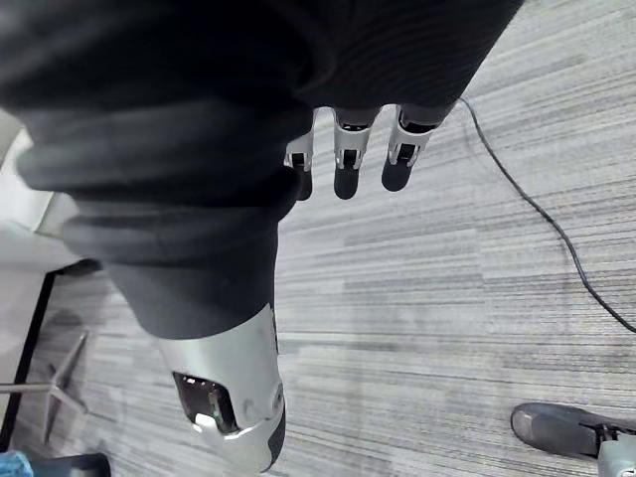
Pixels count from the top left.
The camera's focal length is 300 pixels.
Query: For this image, determine the depth of point column 64, row 436. Measure in inches.
Result: Approx. 47.2 in
Query: the camera and point column 294, row 189 less than 1 in apart?
Result: Nope
Query: Could you figure out which of point column 611, row 396 and point column 421, row 263 is farther away?
Result: Point column 421, row 263
Query: Tell me how far it is between point column 232, row 413 and point column 294, row 189. Measure in inches.
Result: Approx. 2.0 in
Query: Could you check if point column 445, row 132 is closer to the camera than 50 in?
Result: Yep
